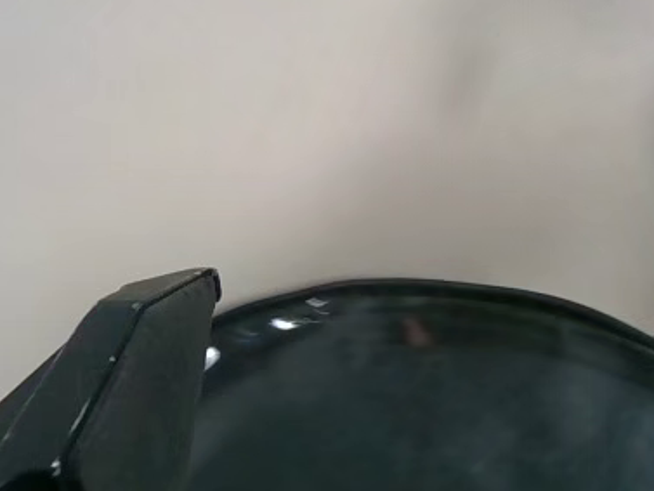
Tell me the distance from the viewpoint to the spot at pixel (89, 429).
Around 6.5 cm.
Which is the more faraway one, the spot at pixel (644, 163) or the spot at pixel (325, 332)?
The spot at pixel (644, 163).
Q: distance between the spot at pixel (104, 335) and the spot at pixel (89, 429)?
Around 1.2 cm.
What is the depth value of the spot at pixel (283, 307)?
Around 18.4 cm.
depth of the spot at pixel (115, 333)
Around 7.5 cm.
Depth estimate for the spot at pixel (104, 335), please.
Around 7.5 cm.
